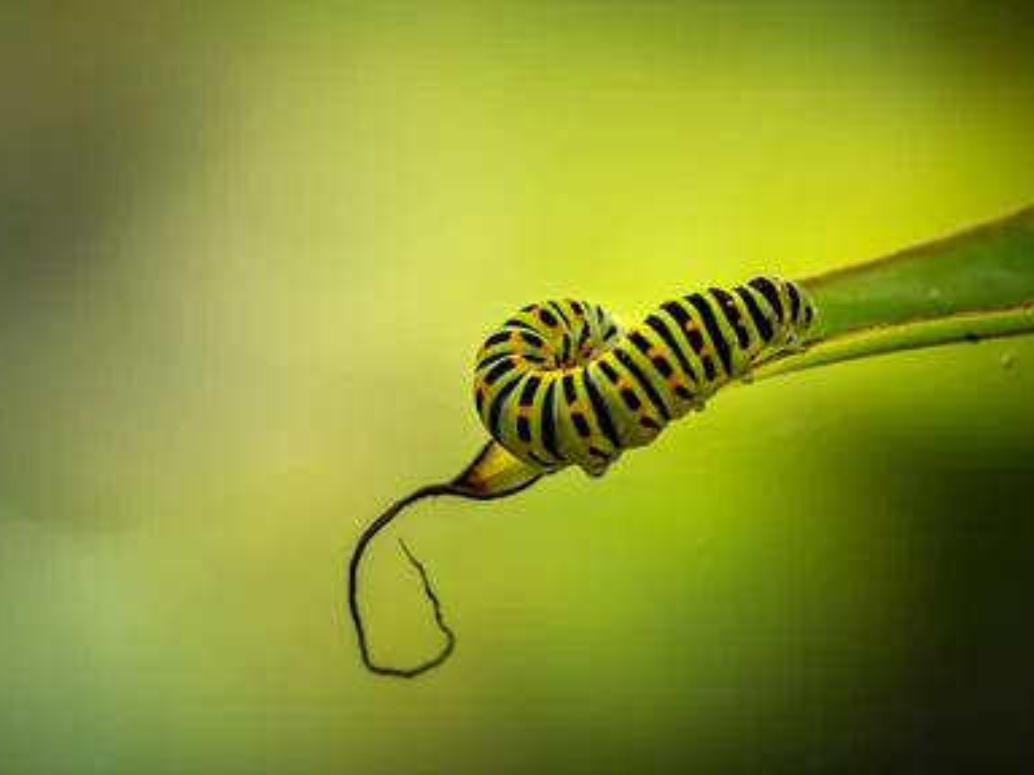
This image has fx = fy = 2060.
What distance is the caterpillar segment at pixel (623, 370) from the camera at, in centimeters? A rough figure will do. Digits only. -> 16
